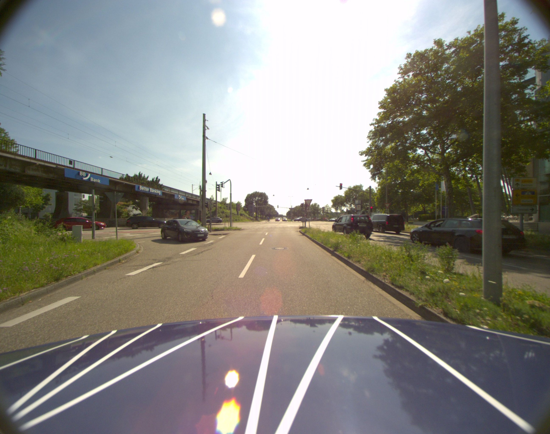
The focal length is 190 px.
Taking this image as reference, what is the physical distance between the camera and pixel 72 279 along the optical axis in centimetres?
499

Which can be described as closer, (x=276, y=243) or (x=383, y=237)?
(x=276, y=243)

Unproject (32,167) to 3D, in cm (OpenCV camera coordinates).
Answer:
(-2216, -466, 1760)

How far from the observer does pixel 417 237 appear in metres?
10.8

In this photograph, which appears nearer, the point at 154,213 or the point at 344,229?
the point at 344,229

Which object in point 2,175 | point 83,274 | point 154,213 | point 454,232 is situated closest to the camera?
point 83,274

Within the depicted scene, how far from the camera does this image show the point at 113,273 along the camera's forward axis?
20.3ft

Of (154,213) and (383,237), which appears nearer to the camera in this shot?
(383,237)

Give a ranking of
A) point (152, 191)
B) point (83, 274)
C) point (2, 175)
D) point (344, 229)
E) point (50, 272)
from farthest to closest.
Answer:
1. point (152, 191)
2. point (2, 175)
3. point (344, 229)
4. point (83, 274)
5. point (50, 272)

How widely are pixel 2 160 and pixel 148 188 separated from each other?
16.0 metres

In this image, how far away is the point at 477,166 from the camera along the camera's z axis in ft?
58.6

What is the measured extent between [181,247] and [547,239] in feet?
66.0

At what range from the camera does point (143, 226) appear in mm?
24300

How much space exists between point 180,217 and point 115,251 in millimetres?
46429

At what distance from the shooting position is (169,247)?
1084 centimetres

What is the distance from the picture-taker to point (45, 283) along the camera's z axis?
4.50 meters

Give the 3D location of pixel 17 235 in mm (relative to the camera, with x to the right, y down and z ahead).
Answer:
(-12536, 784, 9360)

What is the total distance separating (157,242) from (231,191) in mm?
11633

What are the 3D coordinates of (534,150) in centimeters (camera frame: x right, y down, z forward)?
(1938, -511, 1448)

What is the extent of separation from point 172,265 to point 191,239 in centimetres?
533

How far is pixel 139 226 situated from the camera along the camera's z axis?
24.2m

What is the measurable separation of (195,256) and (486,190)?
894cm

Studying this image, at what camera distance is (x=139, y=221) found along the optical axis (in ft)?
78.9
